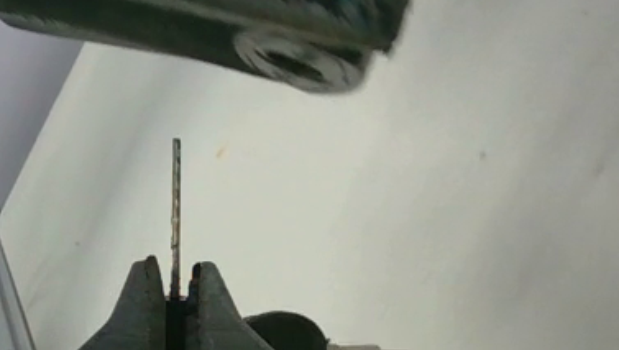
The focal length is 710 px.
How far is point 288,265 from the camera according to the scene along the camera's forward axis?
323 mm

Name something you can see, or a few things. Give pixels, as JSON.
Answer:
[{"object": "key", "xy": [176, 211]}]

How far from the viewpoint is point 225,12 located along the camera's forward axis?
101 mm

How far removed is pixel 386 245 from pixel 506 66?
80 millimetres

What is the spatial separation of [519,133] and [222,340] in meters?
0.19

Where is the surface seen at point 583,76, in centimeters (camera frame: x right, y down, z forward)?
(8.9, -3.2, 25.4)

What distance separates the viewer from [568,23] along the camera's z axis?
0.867 feet

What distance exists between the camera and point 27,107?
0.65m

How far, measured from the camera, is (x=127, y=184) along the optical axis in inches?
18.29

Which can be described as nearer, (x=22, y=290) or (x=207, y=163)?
(x=207, y=163)

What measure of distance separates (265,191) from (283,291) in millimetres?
57

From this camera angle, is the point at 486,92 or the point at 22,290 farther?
the point at 22,290

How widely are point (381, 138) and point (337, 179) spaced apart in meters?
0.03

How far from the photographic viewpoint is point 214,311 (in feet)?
0.36

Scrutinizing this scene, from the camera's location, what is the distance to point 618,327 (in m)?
0.22

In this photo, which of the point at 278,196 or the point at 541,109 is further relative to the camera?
the point at 278,196

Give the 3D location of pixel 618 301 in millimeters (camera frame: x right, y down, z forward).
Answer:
(87, 37, 220)

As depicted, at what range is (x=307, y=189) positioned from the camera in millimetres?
332
